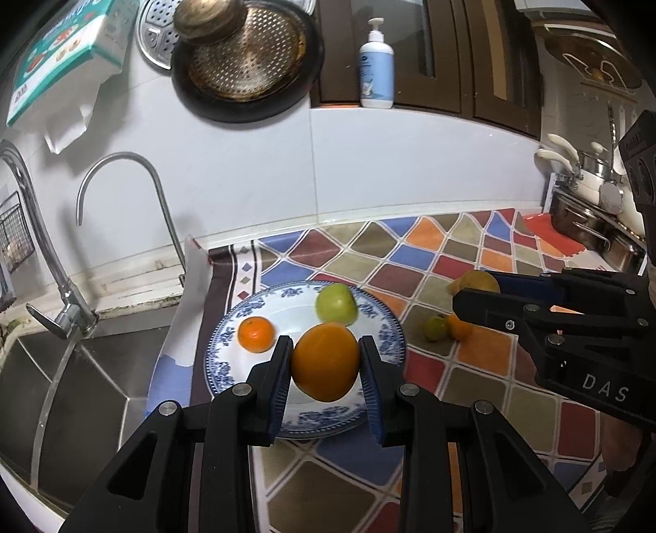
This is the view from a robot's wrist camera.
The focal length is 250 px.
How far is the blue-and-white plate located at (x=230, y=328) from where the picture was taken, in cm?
roughly 29.0 cm
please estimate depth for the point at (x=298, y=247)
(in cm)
roughly 42.8 cm
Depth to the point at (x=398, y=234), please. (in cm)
roughly 45.5 cm
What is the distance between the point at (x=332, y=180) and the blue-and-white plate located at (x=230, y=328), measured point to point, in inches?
roughly 11.4 in
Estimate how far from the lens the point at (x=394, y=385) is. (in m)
roughly 0.082 m
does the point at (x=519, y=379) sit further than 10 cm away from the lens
yes
